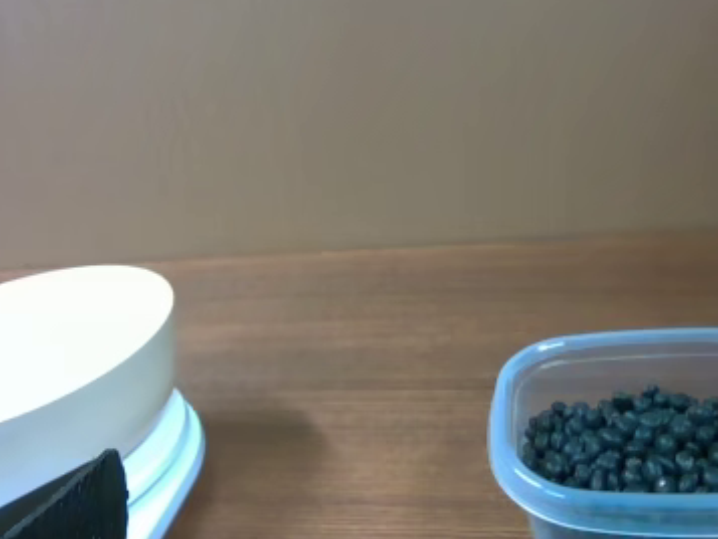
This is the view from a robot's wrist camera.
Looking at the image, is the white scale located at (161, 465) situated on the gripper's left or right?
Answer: Left
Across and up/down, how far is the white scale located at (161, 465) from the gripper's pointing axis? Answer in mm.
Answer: 151 mm to the left; 173 mm down
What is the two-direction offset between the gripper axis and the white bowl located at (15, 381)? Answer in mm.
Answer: 266 mm to the left; 164 mm down
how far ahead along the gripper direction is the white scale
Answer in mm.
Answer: 194 mm
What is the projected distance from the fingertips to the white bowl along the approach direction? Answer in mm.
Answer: 257 mm
